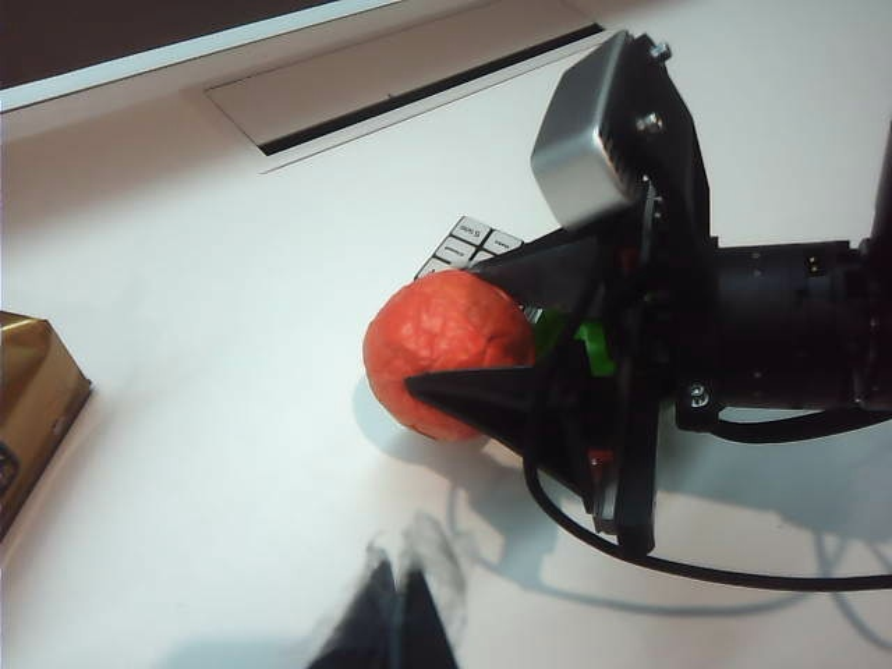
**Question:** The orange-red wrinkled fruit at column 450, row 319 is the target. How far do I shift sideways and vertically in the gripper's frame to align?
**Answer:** 0.5 centimeters right; 3.6 centimeters down

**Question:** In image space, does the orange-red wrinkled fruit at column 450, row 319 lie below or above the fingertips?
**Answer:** above

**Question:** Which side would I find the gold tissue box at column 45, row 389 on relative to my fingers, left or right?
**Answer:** left

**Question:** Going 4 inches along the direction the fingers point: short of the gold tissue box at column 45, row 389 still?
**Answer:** yes

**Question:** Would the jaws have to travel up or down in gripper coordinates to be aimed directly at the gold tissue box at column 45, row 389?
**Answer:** down

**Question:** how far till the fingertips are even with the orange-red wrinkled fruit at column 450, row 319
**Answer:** about 15.6 centimeters

